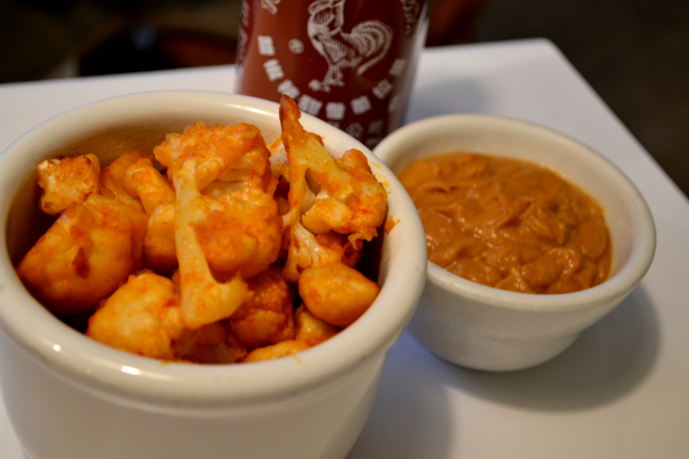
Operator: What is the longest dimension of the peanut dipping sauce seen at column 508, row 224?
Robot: 83 millimeters
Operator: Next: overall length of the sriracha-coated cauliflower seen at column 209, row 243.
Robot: 90 millimeters
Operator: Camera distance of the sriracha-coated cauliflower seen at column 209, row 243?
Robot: 212 millimeters
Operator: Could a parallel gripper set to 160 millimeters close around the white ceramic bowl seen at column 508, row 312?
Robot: yes
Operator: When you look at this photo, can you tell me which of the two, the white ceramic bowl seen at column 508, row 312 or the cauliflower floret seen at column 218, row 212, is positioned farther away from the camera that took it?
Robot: the white ceramic bowl
